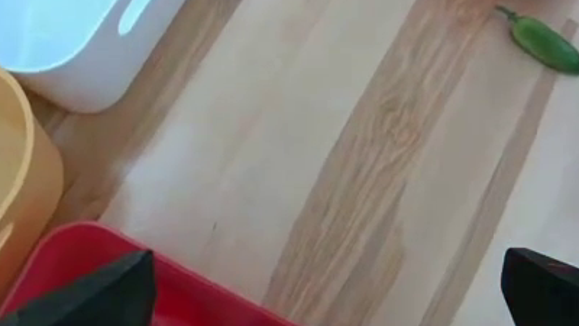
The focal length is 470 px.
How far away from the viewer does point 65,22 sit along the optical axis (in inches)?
10.16

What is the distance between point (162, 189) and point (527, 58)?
23.4cm

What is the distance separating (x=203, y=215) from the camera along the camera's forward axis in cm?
25.0

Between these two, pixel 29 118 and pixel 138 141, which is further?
pixel 138 141

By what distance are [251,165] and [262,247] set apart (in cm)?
4.5

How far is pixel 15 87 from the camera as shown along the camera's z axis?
16.8 cm

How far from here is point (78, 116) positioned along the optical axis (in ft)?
0.82

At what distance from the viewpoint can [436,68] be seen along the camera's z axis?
0.28 meters

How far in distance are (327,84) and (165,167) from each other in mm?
103

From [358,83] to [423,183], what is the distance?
2.72 inches

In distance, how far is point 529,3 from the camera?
0.994 ft

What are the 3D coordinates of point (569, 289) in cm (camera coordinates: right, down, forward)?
(5.1, 2.3, 8.4)

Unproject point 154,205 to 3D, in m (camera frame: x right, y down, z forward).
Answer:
(-0.072, 0.022, 0.248)

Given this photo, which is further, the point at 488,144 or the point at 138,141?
the point at 488,144

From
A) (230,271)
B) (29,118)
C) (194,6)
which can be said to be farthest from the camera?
(194,6)

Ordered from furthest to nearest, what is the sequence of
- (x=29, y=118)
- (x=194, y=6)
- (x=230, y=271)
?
1. (x=194, y=6)
2. (x=230, y=271)
3. (x=29, y=118)

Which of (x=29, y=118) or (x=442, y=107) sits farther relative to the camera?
(x=442, y=107)

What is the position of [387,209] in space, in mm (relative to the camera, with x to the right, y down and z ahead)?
(55, 26, 265)

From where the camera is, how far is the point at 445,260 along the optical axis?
26.4cm

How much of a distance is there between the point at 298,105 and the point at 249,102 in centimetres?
2.8

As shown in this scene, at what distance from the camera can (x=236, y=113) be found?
263 mm

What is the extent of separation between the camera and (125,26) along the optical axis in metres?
0.20

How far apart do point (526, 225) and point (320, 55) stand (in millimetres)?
157
